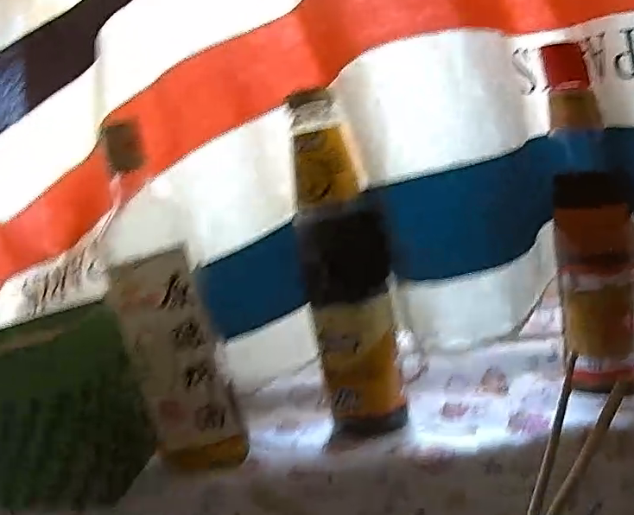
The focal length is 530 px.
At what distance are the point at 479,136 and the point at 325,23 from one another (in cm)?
12.1

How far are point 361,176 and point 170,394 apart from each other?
19.5 centimetres

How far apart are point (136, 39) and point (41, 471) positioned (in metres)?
0.323

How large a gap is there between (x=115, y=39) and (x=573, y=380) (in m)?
0.423

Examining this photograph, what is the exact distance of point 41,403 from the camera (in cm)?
32.0

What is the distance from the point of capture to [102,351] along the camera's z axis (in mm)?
362

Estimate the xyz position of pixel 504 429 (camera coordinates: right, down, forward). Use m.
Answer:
(0.127, 0.112, 0.327)

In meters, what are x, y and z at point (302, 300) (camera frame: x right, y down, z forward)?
(-0.010, 0.031, 0.389)

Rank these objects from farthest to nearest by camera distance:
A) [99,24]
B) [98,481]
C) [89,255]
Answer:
[89,255], [99,24], [98,481]

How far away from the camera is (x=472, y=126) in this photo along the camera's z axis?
0.289 m

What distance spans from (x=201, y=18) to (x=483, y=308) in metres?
0.273

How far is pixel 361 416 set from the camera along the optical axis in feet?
1.169

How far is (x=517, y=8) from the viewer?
340mm

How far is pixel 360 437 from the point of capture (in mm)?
358

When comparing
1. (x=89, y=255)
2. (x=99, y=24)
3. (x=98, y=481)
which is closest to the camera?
(x=98, y=481)

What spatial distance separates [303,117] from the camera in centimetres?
34.7

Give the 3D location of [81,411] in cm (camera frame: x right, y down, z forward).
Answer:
(-16.0, 9.7, 32.2)

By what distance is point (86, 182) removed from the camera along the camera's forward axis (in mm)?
416

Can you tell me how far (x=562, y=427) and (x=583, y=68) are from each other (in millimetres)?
247

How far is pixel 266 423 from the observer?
41.5cm

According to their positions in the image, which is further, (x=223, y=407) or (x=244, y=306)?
(x=244, y=306)

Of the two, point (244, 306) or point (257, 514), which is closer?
point (257, 514)

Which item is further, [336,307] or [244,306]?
[244,306]
